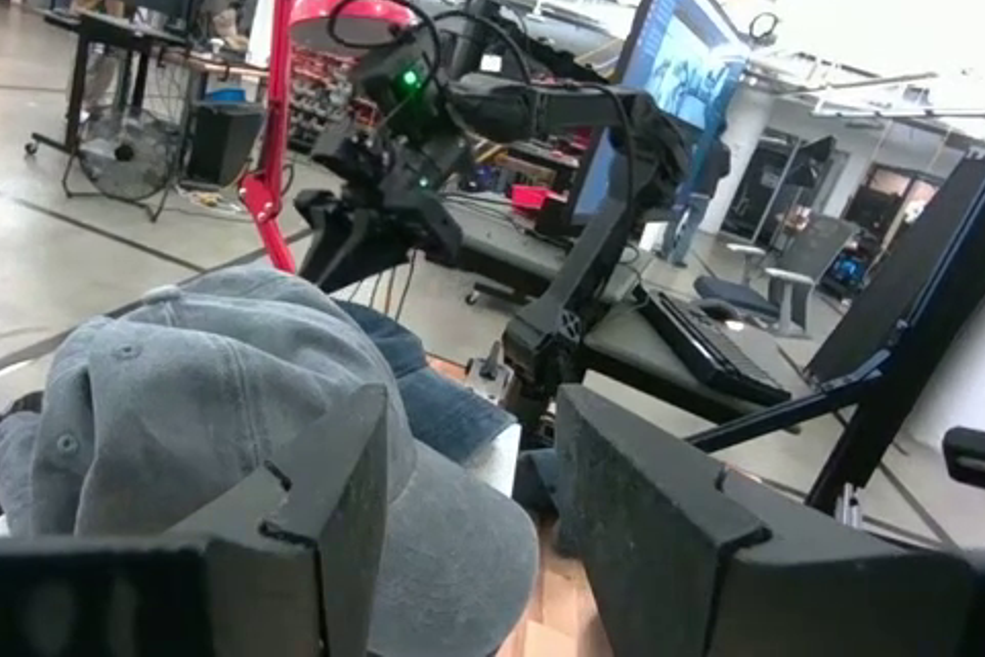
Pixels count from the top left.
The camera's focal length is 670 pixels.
Based on the hand-eye camera, up or down to aim at the brim at (x=457, y=576)?

Down.

How far ahead of the fingertips is the brim at (x=457, y=576), measured along the gripper's pointing direction?

Approximately 10.8cm.

